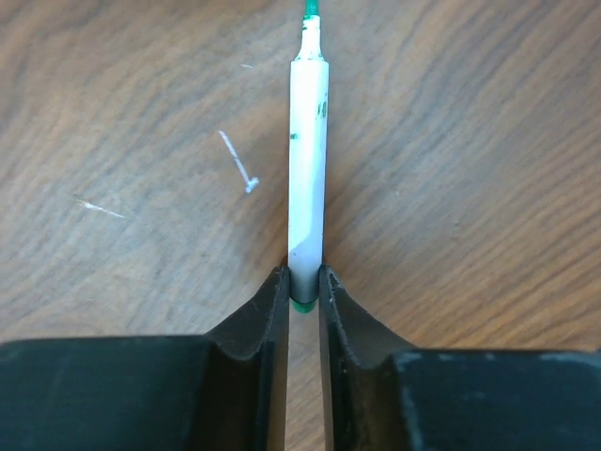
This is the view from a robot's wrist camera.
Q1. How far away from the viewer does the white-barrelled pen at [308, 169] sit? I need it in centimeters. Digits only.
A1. 12.5

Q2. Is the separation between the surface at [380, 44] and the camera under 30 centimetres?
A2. yes

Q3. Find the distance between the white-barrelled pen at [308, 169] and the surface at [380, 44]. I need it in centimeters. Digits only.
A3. 4.9

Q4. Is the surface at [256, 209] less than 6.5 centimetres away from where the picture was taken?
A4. no

